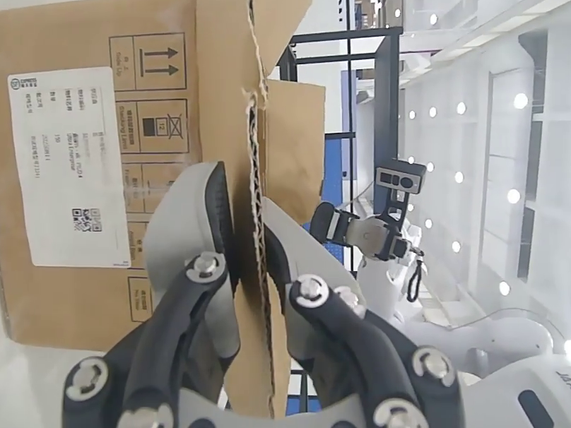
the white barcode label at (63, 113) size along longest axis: 12.4cm.
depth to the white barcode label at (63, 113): 20.4cm.
